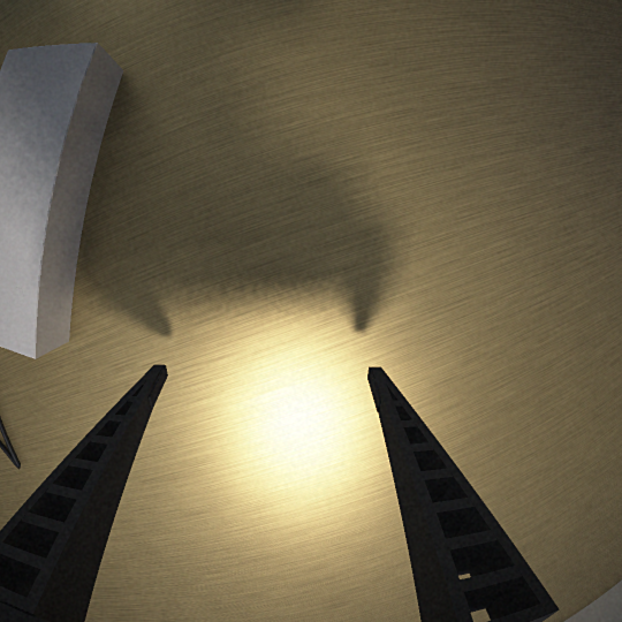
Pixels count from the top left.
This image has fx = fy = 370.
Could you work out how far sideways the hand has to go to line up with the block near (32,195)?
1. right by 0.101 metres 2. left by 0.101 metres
2. left by 0.101 metres
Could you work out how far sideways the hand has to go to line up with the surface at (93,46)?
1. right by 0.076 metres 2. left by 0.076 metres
2. left by 0.076 metres
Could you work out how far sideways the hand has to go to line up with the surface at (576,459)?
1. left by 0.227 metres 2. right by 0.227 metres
2. right by 0.227 metres
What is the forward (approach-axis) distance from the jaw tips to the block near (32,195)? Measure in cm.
0.8 centimetres
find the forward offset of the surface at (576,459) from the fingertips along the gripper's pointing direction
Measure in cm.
0.7 centimetres
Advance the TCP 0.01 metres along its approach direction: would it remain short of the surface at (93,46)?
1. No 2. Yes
2. Yes
